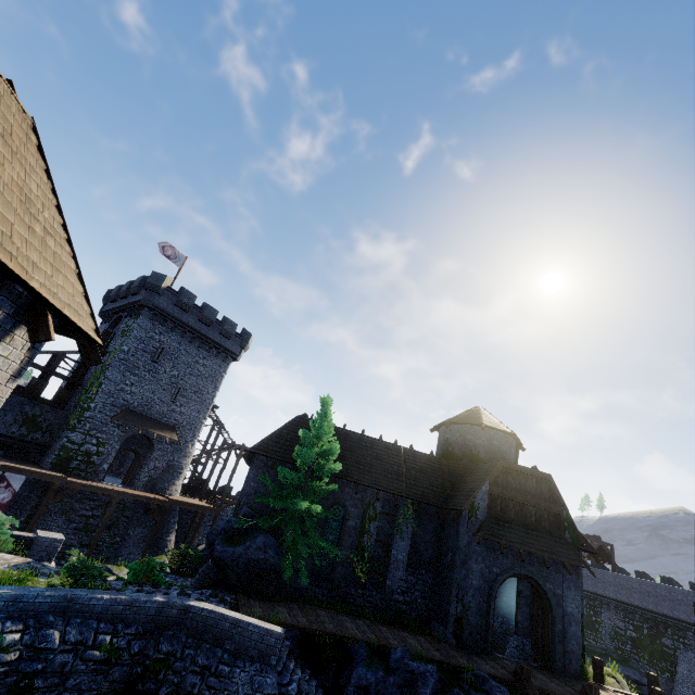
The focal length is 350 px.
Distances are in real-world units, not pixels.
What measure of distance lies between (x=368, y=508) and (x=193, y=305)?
24.4m

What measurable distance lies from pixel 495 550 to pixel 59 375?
33293mm

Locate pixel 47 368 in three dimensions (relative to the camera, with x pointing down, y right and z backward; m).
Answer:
(1.66, -23.56, -27.27)

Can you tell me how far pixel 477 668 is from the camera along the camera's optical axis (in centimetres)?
1391

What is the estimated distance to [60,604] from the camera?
28.0ft

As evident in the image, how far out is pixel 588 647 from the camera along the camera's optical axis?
3544cm

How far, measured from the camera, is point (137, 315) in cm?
3020

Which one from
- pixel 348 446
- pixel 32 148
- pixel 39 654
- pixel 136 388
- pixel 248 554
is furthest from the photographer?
pixel 136 388

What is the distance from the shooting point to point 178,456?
3152 centimetres

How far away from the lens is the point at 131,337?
29.2 meters

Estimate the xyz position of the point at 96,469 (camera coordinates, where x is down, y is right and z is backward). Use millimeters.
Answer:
(9355, -19250, -26609)

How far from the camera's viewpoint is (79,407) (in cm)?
2684

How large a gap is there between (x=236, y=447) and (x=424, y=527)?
84.6 feet

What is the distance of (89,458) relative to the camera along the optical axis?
26.3 meters

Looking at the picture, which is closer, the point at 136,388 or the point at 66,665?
the point at 66,665

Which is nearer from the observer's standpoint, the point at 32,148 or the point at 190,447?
the point at 32,148

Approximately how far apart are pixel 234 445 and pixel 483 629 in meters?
31.1

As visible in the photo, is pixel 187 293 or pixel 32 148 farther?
pixel 187 293

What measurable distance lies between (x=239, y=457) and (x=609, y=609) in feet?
146

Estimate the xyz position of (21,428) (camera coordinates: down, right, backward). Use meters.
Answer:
(5.77, -23.29, -24.80)

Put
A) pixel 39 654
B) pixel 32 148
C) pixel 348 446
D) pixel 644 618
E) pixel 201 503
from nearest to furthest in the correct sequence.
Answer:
pixel 32 148 → pixel 39 654 → pixel 348 446 → pixel 201 503 → pixel 644 618

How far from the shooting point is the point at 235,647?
32.8 feet

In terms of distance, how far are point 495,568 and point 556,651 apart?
4119mm
